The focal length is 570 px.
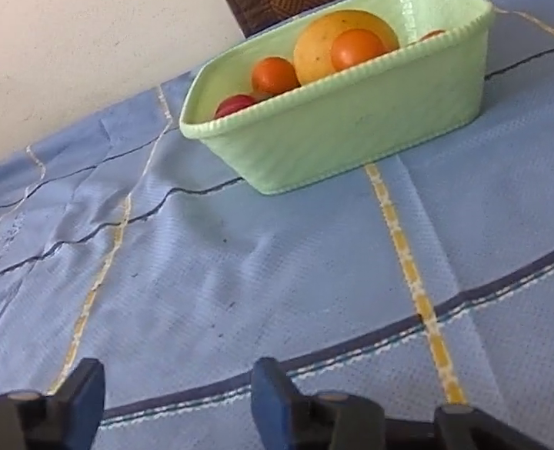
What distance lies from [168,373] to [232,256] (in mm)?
68

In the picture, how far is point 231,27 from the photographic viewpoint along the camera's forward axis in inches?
21.33

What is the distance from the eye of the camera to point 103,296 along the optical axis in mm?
284

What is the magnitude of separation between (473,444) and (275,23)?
1.648ft

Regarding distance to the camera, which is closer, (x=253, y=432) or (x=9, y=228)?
(x=253, y=432)

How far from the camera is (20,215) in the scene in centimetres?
45.0

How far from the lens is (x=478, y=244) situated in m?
0.21

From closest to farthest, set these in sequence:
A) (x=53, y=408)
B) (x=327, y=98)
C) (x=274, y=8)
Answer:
(x=53, y=408) → (x=327, y=98) → (x=274, y=8)

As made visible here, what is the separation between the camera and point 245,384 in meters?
0.20

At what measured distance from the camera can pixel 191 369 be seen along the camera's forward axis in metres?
0.21

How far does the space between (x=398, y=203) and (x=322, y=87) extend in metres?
0.06

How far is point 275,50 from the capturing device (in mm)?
405

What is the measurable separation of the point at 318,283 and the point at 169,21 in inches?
15.75

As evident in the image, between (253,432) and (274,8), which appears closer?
(253,432)

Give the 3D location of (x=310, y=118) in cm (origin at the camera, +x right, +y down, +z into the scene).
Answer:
(1.6, -4.9, 26.5)

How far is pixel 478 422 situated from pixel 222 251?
195 millimetres

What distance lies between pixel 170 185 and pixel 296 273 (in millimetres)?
143

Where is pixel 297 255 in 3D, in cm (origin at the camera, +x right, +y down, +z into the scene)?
(0.9, 1.3, 24.7)

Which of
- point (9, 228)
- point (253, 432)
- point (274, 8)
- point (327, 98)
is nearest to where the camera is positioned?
point (253, 432)

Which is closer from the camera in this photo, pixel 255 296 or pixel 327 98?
pixel 255 296

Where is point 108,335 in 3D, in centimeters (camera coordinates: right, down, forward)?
(-7.7, 5.1, 25.3)

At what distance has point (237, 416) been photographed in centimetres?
18.6

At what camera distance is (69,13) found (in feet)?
1.72
